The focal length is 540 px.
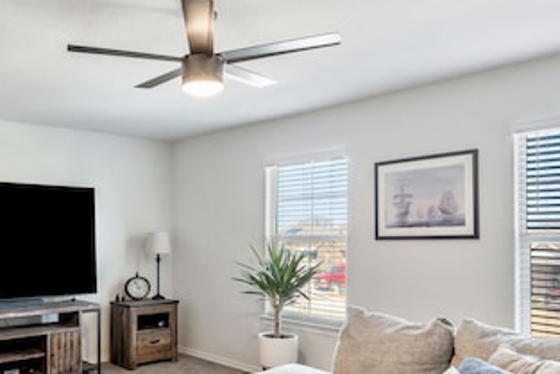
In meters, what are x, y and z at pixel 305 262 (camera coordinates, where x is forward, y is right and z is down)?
(4.86, 0.19, 0.68)

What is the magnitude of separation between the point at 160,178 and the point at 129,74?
8.52 ft

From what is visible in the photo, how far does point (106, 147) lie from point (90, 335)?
1951 mm

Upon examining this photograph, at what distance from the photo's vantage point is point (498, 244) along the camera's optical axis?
3816 mm

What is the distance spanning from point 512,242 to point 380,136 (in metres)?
1.21

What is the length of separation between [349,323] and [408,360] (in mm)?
409

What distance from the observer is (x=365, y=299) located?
4.42 meters

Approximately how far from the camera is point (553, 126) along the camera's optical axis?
12.0ft

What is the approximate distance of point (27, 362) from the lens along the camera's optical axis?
4281 mm

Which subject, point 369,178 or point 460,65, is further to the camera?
point 369,178

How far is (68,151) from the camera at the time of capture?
5073 millimetres

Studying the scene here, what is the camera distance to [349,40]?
10.4 feet

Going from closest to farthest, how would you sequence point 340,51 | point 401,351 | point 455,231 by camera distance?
point 401,351
point 340,51
point 455,231

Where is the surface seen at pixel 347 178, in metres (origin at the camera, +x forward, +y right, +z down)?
(4.61, 0.52, -0.06)

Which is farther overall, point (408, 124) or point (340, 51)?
point (408, 124)

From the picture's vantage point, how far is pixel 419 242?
4.17 metres

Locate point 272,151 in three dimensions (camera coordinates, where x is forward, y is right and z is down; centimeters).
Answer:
(514, -10, -32)

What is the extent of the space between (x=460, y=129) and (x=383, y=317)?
170cm

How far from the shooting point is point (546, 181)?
146 inches

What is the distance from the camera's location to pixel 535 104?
3723 millimetres

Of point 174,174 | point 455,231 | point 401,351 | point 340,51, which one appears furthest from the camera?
point 174,174

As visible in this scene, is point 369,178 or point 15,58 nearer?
point 15,58

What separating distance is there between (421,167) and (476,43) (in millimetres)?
1051
